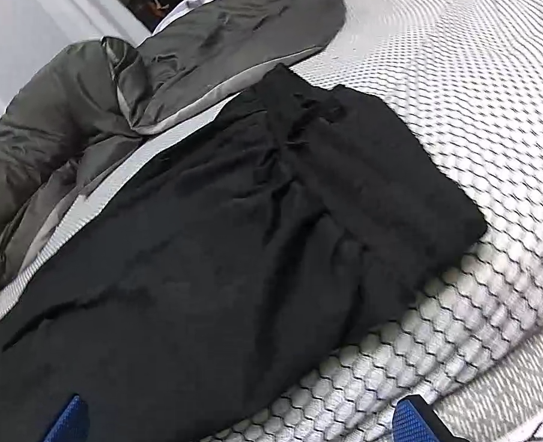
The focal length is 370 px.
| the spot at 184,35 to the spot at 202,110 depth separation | 26.2 centimetres |
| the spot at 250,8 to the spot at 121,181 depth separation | 27.9 centimetres |
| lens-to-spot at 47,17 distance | 166.4 centimetres |
